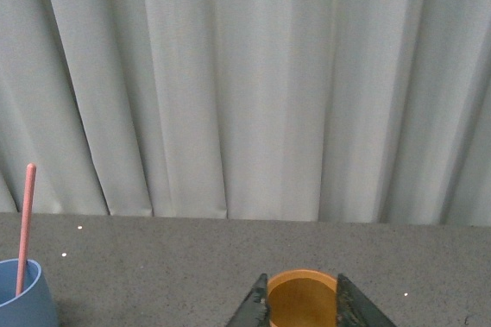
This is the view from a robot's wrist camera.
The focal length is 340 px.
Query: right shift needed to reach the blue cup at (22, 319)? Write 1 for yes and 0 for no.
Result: 0
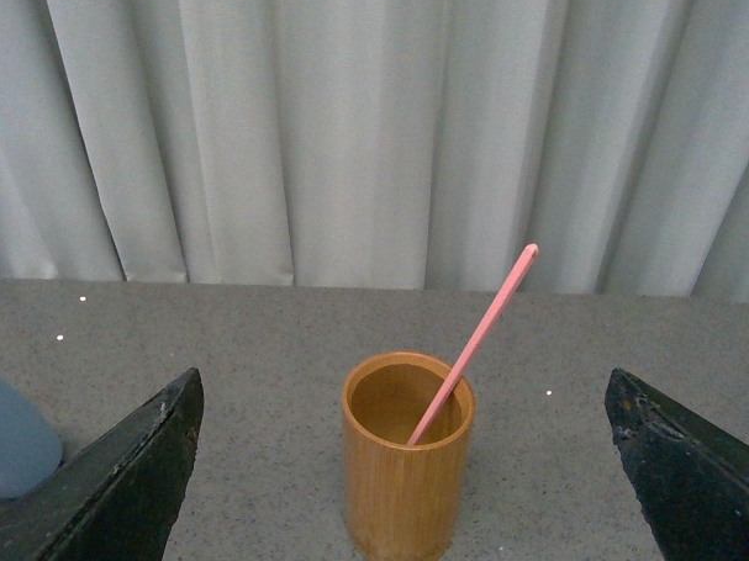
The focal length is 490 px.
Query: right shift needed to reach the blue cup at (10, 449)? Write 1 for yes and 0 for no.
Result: 0
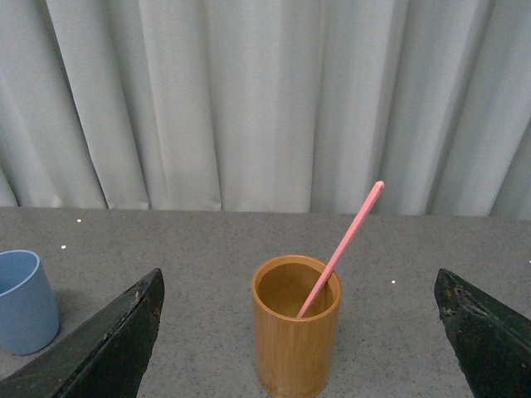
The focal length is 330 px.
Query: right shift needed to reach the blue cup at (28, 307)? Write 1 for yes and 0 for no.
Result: 0
